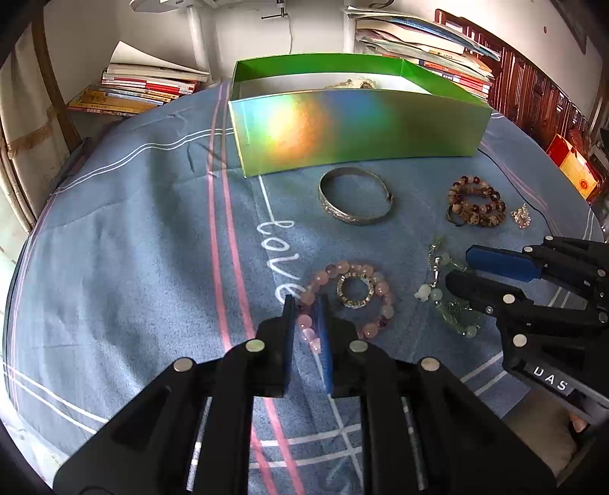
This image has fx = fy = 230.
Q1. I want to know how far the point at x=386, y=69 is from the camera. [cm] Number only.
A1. 29.7

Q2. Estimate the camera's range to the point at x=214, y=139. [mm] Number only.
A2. 246

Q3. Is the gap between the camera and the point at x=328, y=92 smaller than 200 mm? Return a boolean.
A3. True

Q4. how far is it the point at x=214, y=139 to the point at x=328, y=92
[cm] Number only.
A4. 16.0

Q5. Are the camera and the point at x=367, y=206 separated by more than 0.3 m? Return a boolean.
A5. False

